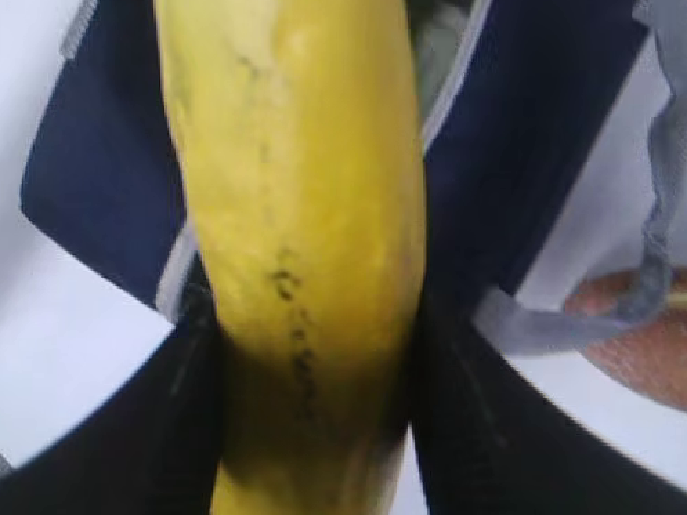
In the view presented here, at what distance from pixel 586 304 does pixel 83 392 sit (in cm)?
33.6

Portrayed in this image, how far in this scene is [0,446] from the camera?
497mm

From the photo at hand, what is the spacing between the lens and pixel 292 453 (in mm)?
108

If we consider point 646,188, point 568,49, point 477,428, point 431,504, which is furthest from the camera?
point 646,188

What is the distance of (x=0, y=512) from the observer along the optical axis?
0.208ft

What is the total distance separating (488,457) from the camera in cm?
7.6

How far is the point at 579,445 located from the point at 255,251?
47mm

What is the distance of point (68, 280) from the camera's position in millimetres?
495

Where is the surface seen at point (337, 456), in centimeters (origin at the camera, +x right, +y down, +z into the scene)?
(-0.1, 3.1, 10.9)

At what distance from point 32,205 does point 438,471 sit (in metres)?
0.17

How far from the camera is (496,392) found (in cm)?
8.8

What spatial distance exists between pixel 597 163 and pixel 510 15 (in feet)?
0.67

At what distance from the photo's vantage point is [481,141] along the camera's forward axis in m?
0.20

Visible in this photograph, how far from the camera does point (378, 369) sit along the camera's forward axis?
0.344 ft

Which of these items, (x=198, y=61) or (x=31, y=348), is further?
(x=31, y=348)

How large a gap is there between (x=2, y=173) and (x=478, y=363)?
1.732 feet

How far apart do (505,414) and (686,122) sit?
1.095 feet

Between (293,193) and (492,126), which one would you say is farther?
(492,126)

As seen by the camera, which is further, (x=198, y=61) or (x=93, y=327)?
(x=93, y=327)

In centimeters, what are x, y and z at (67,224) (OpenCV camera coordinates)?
(-9.0, -1.1, 22.0)

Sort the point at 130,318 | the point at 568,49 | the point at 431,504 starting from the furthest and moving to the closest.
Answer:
the point at 130,318
the point at 568,49
the point at 431,504

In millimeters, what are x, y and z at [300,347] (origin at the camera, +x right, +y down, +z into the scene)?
(-6, 13, 99)

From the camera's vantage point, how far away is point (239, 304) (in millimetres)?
100
